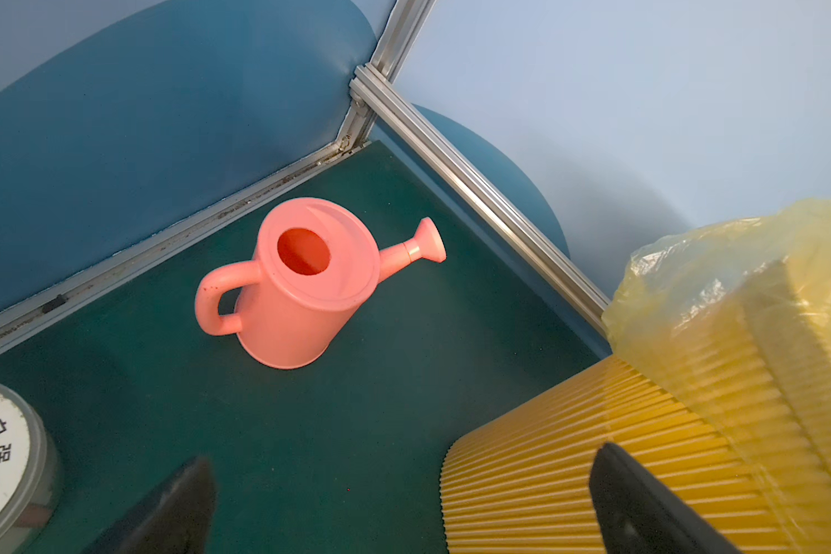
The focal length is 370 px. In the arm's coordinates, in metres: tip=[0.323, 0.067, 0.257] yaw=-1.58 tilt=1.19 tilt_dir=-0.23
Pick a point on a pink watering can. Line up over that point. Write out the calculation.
Pink watering can: pixel (304, 279)
Going straight down, the gripper lands at: (221, 534)
Error right in the image ≈ 0.001 m
Error up in the image ≈ 0.131 m
Image right, in the arm's axes = (cos(yaw), sin(yaw)) = (cos(-1.58), sin(-1.58)) = (-0.009, -1.000)
Image up, in the arm's axes = (-sin(yaw), cos(yaw)) = (1.000, -0.009)
Move = error right * image right + error up * image up = 0.001 * (-0.009, -1.000) + 0.131 * (1.000, -0.009) = (0.131, -0.002) m
New position = tip + move = (0.323, 0.067) + (0.131, -0.002) = (0.454, 0.065) m
Length of the move = sqrt(0.131^2 + (-0.002)^2) = 0.131 m
Lined up already (within 0.02 m)? 0.131 >= 0.02, so no
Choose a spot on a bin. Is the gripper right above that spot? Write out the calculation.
Bin: pixel (679, 434)
Going straight down, the gripper lands at: (221, 534)
Error right in the image ≈ 0.158 m
Error up in the image ≈ 0.026 m
Image right, in the arm's axes = (cos(yaw), sin(yaw)) = (cos(-1.58), sin(-1.58)) = (-0.009, -1.000)
Image up, in the arm's axes = (-sin(yaw), cos(yaw)) = (1.000, -0.009)
Move = error right * image right + error up * image up = 0.158 * (-0.009, -1.000) + 0.026 * (1.000, -0.009) = (0.025, -0.158) m
New position = tip + move = (0.323, 0.067) + (0.025, -0.158) = (0.348, -0.091) m
Length of the move = sqrt(0.025^2 + (-0.158)^2) = 0.160 m
Lined up (within 0.02 m)? 0.160 >= 0.02, so no
